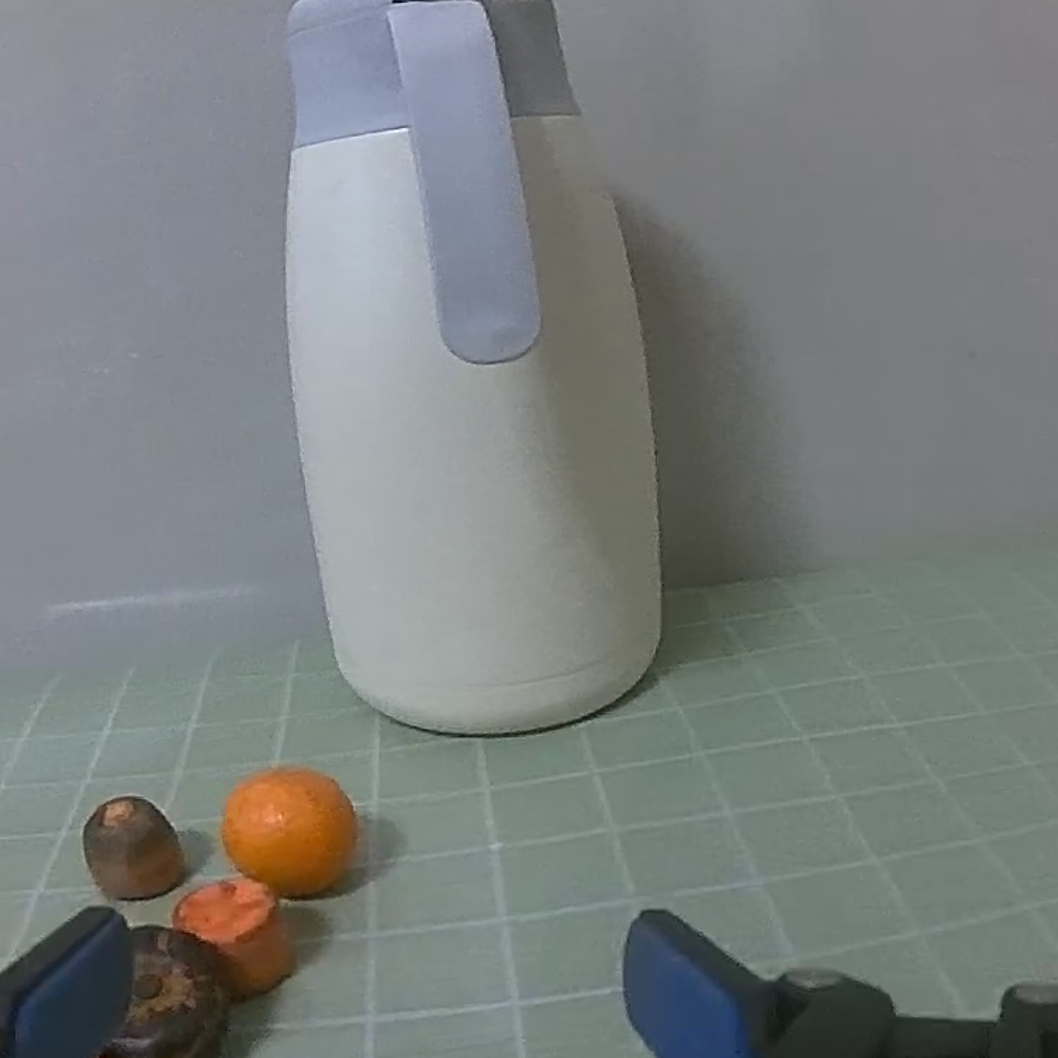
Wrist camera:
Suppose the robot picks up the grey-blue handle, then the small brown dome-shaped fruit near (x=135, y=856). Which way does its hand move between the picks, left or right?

Left

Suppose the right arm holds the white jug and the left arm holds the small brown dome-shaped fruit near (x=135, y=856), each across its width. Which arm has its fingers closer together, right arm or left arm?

Left arm

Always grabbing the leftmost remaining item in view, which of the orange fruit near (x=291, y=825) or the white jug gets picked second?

The white jug

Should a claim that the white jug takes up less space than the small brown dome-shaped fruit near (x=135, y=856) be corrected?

Yes

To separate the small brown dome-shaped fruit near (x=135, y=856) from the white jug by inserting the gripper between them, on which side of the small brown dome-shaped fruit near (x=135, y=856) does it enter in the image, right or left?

Right

